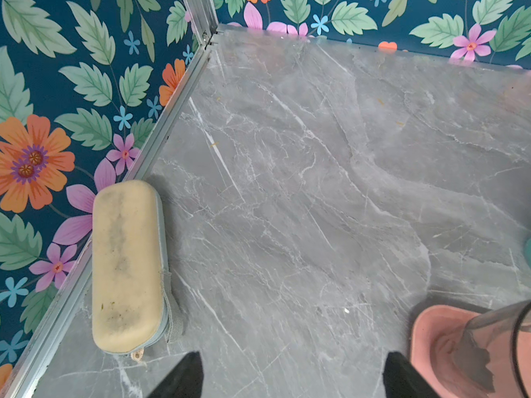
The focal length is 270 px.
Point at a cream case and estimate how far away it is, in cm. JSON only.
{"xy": [126, 264], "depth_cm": 27.9}
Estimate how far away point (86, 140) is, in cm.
36.5
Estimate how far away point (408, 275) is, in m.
0.309
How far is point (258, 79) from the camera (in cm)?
44.1
